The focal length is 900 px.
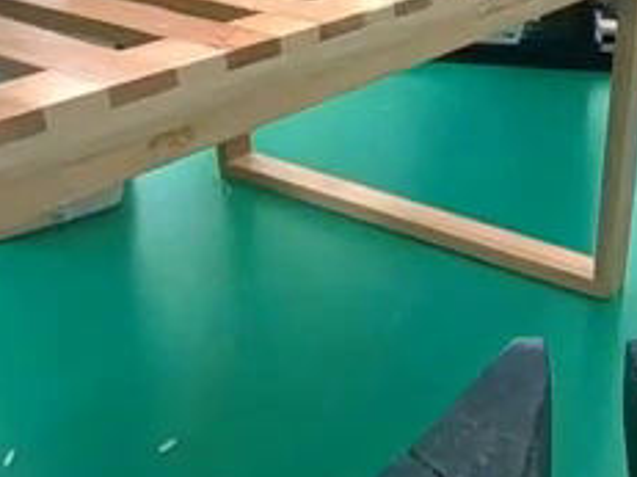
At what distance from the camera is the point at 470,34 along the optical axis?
0.816 ft

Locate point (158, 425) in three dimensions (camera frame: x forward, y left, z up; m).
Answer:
(0.352, 0.057, -0.069)

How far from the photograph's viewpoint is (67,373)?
0.385 meters

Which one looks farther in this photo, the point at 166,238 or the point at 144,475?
the point at 166,238

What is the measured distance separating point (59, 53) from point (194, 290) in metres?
0.259

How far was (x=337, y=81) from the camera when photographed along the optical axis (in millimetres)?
211

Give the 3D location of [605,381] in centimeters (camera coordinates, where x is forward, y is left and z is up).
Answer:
(35.2, -11.7, -5.9)

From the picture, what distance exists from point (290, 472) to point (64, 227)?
230mm

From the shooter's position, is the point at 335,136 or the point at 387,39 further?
the point at 335,136

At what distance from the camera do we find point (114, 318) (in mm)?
417

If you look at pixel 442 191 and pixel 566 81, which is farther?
pixel 566 81

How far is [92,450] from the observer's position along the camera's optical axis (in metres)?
0.343

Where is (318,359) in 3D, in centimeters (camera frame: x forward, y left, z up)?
(38.1, -0.2, -5.0)

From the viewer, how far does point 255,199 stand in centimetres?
51.4

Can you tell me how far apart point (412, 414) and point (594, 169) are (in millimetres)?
256

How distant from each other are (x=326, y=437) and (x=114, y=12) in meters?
0.183

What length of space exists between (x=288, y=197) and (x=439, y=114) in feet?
0.527

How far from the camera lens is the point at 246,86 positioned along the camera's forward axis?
189mm

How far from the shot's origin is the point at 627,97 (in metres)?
0.355

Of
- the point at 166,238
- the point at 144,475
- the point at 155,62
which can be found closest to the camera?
the point at 155,62

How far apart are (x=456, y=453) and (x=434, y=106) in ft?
1.912

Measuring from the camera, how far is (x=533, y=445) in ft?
0.247

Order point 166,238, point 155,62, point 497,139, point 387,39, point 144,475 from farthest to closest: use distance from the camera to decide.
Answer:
point 497,139
point 166,238
point 144,475
point 387,39
point 155,62
